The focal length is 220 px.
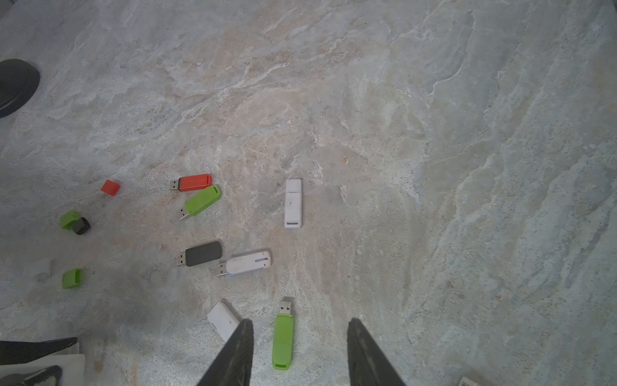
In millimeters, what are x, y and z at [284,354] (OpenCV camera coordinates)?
(-15, 135, 210)

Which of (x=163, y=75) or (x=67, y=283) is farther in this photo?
(x=163, y=75)

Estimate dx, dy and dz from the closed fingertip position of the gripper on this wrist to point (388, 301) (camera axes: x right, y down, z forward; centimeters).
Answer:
(8.9, 4.1, 12.3)

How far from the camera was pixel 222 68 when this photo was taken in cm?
35.2

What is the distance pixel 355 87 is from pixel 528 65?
0.233m

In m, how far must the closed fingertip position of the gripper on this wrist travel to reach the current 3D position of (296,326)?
0.142

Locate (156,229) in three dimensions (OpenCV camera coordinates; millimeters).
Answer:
(-178, 29, 272)

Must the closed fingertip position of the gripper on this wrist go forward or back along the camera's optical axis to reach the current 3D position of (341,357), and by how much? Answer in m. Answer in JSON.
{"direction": "forward", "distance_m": 0.112}

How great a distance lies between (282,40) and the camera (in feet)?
1.178

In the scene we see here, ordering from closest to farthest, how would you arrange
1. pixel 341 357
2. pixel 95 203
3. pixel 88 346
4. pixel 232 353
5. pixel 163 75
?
1. pixel 232 353
2. pixel 341 357
3. pixel 88 346
4. pixel 95 203
5. pixel 163 75

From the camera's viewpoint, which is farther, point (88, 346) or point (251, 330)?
point (88, 346)

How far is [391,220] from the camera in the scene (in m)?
0.246

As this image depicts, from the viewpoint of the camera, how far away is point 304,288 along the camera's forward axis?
0.761 ft

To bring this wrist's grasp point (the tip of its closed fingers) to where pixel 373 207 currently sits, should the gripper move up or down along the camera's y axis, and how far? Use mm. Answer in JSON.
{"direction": "up", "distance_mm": 47}

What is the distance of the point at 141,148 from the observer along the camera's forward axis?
316mm

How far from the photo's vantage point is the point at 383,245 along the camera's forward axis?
0.238m

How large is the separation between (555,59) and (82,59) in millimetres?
756

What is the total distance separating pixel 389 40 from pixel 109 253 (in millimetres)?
481

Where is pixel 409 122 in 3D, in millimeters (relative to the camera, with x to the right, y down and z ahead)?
(146, -101, 286)

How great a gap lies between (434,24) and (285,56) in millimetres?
237

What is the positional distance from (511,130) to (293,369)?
360 mm

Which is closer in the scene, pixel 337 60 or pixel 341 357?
pixel 341 357

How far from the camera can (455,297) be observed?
21.3cm

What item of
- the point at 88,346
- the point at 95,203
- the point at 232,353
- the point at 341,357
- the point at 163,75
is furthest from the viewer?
the point at 163,75

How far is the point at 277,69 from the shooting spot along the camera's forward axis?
0.340m

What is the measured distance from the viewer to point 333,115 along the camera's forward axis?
0.992 ft

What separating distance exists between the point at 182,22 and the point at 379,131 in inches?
15.97
